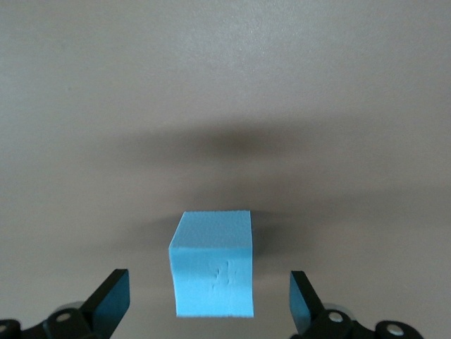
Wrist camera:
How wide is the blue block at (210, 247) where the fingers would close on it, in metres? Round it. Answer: Looks like 0.06 metres.
